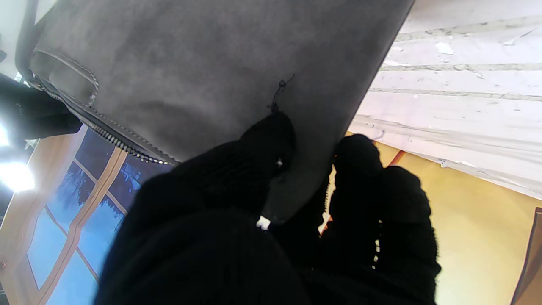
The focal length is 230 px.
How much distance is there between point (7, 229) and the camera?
0.970 metres

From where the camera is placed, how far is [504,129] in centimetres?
25.6

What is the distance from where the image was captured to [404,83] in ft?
0.859

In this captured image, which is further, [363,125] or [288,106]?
[363,125]

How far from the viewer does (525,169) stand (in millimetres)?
320

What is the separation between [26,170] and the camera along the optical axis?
103.2 centimetres

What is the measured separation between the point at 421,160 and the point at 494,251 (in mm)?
196

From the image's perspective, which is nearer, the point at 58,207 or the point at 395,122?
the point at 395,122

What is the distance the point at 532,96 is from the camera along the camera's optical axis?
191 mm

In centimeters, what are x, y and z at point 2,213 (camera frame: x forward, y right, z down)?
(101.9, -120.5, 26.6)

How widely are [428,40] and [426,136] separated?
0.769 ft

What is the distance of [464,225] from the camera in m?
0.421

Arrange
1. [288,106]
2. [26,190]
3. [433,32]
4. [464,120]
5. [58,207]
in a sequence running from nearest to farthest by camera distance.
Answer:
[288,106] < [433,32] < [464,120] < [58,207] < [26,190]

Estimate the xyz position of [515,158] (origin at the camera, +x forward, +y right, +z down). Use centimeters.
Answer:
(30.3, 32.9, 0.5)

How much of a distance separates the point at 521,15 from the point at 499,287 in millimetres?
448

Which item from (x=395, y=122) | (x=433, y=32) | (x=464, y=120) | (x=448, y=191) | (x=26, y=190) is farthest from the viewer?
(x=26, y=190)

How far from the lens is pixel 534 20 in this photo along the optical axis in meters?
0.134

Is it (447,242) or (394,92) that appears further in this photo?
(447,242)

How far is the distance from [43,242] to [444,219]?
1.252m

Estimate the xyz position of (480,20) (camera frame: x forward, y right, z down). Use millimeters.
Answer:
(151, 141, -89)

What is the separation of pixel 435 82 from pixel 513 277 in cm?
38.5

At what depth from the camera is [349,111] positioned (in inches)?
4.81

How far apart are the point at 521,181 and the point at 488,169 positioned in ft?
0.158
